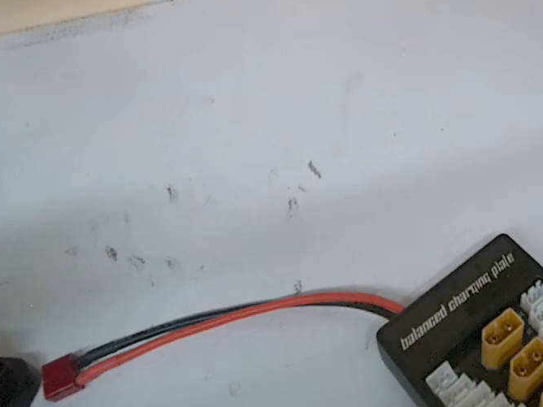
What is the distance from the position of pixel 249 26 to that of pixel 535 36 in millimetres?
202

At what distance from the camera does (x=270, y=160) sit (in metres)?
0.305

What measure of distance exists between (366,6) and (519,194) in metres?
0.209

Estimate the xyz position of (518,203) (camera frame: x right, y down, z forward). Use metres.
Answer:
(0.118, 0.000, 0.243)

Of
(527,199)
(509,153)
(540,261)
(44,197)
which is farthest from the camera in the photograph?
(44,197)

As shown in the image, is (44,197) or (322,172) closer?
(322,172)

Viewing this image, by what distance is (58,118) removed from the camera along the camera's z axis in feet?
1.244

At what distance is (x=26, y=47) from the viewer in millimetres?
451

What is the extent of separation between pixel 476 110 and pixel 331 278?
5.01 inches

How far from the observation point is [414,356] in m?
0.193

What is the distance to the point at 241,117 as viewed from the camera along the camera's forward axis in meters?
0.336

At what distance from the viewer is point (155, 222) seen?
0.297m

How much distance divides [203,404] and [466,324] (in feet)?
0.341

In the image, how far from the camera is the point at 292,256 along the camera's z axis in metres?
0.259

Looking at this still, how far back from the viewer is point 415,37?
35.5 cm

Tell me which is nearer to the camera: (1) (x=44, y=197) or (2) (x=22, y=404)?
(2) (x=22, y=404)

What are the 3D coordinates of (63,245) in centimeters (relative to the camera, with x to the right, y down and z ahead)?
(-9.2, 1.8, 30.3)

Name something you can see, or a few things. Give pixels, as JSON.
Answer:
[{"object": "red-black wire", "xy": [234, 322]}]
